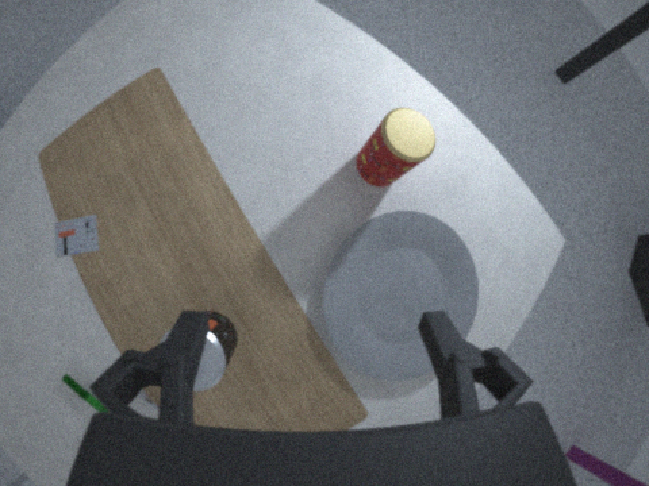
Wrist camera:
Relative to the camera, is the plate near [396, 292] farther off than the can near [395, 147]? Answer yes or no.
yes

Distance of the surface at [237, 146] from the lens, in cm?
about 40.9 cm

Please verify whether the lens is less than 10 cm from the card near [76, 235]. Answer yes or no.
no

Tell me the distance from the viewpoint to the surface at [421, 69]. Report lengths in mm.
about 1437 mm

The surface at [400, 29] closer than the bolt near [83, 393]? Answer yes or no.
no

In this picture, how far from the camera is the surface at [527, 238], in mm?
about 474 mm

